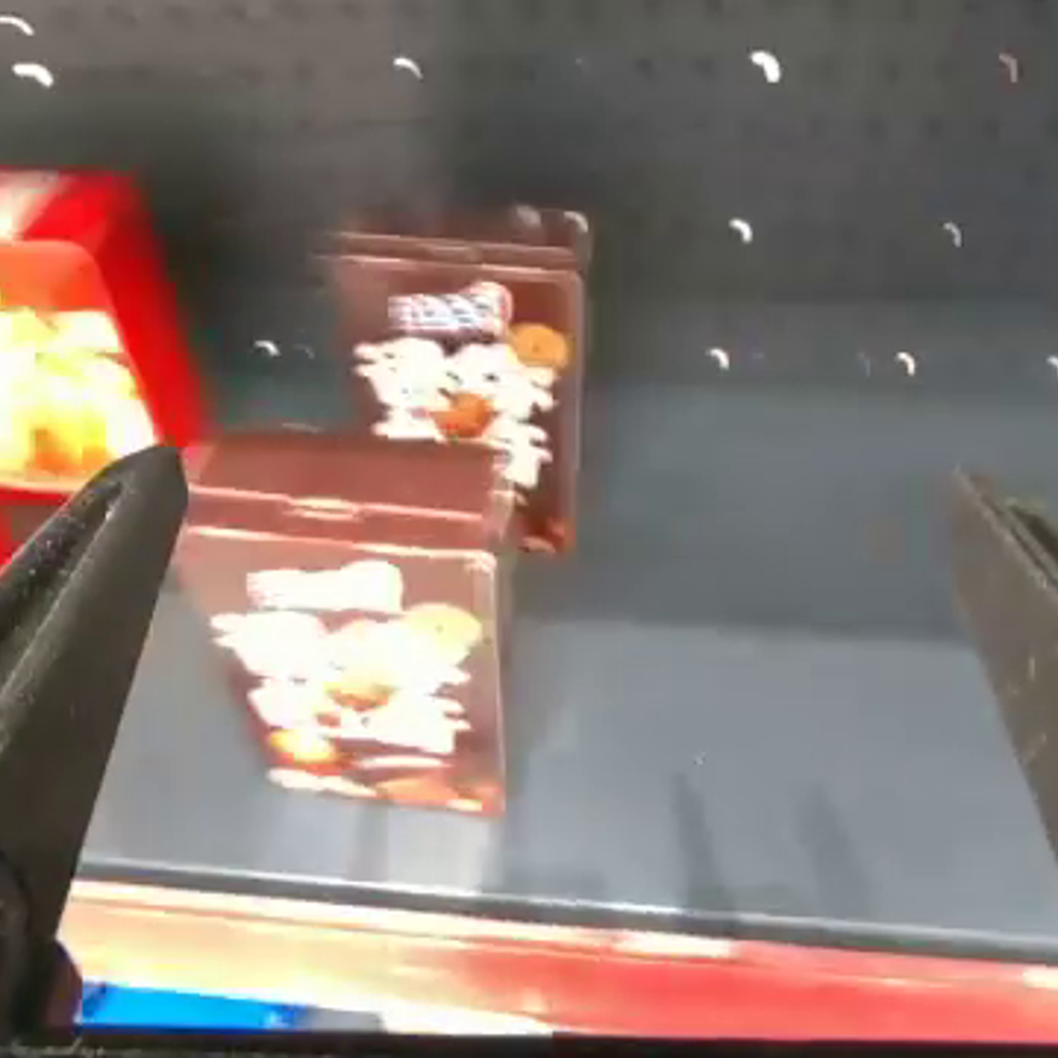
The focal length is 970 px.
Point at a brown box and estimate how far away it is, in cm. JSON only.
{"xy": [342, 553], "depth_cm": 25.0}
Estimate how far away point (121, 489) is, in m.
0.111
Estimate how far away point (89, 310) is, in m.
0.369
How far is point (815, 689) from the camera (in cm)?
39.2
